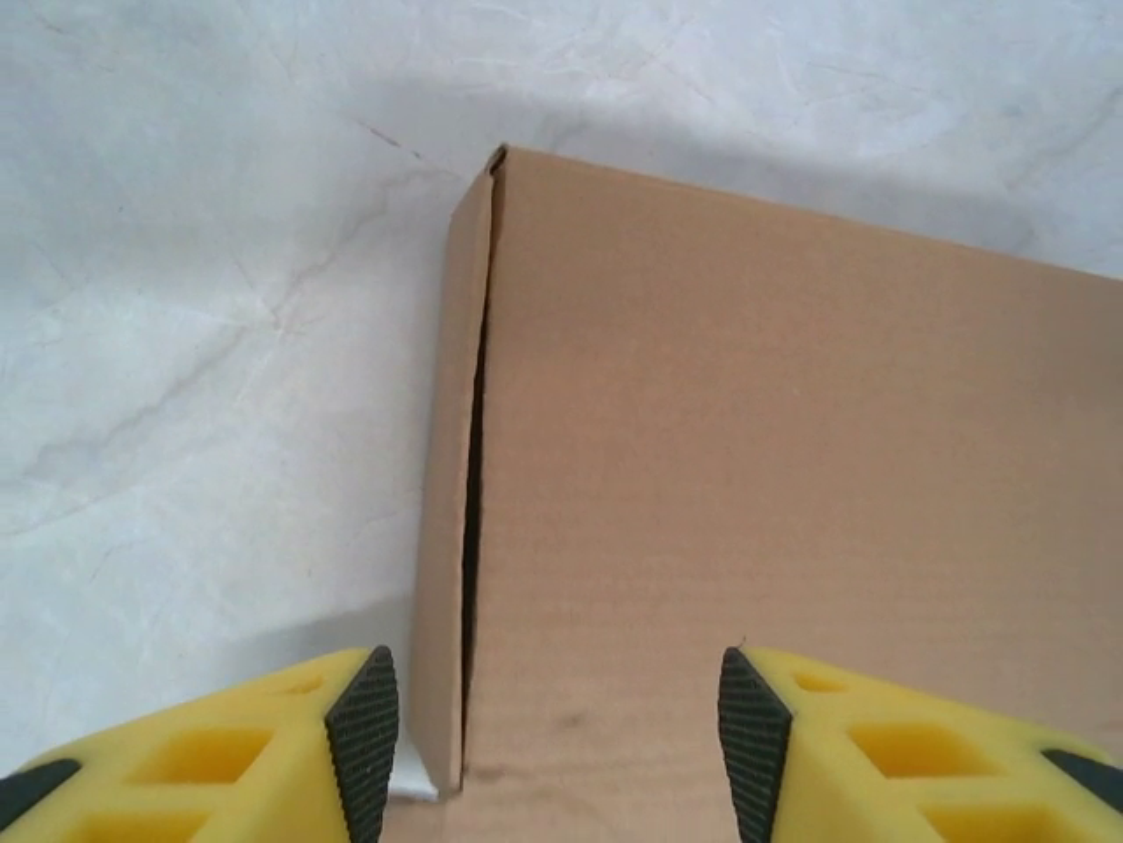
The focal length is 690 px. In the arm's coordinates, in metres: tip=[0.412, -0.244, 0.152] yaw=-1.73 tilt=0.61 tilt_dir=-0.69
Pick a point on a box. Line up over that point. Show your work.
Box: at (790, 441)
Spot straight below the gripper: (442, 585)
Offset right in the image ≈ 0.101 m
Offset up in the image ≈ 0.037 m
Image right, in the arm's axes = (cos(yaw), sin(yaw)) = (cos(-1.73), sin(-1.73)) = (-0.159, -0.987)
Image up, in the arm's axes = (-sin(yaw), cos(yaw)) = (0.987, -0.159)
Move = offset right × image right + offset up × image up = 0.101 × (-0.159, -0.987) + 0.037 × (0.987, -0.159) = (0.020, -0.106) m
New position = tip + move = (0.412, -0.244) + (0.020, -0.106) = (0.432, -0.350) m
Distance to move = √(0.020² + (-0.106)²) = 0.108 m
Lined up to begin with (within 0.02 m)? 0.108 ≥ 0.02, so no
